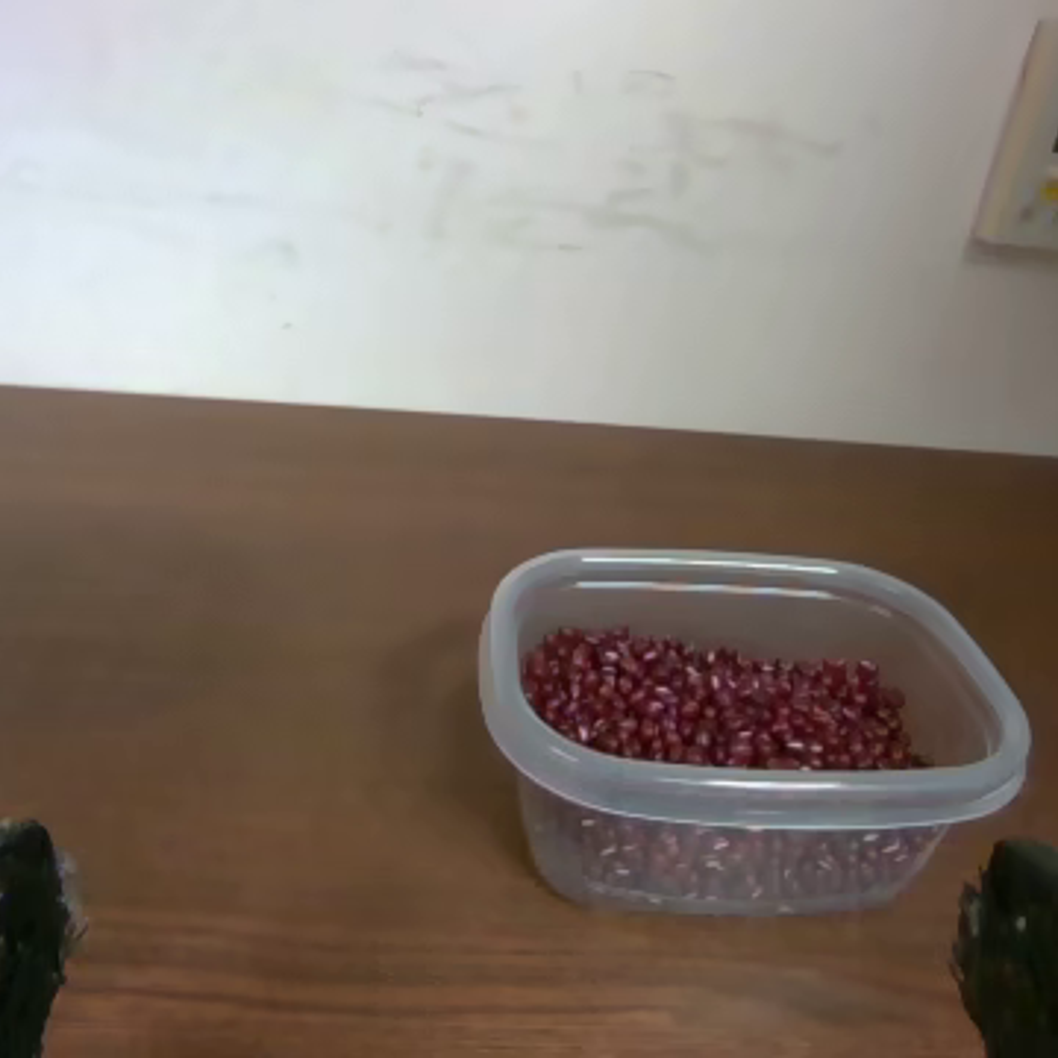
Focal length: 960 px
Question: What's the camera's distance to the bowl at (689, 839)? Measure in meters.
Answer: 0.265

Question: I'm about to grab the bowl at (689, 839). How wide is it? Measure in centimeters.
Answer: 15.4

